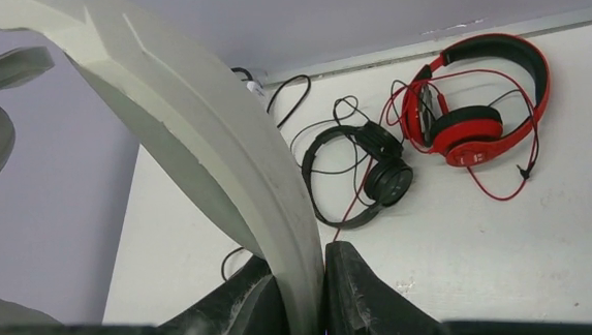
3D dist point <117, 154> to point <60, 13> - 931 mm.
point <590, 275> distance from viewpoint - 484 mm.
point <174, 233> / point <349, 252> distance - 763 mm.
extra depth of point <174, 233> over point <60, 13> - 742 mm.
point <117, 154> camera range - 967 mm.
point <240, 86> z-depth - 116 mm.
depth to point <506, 226> - 547 mm.
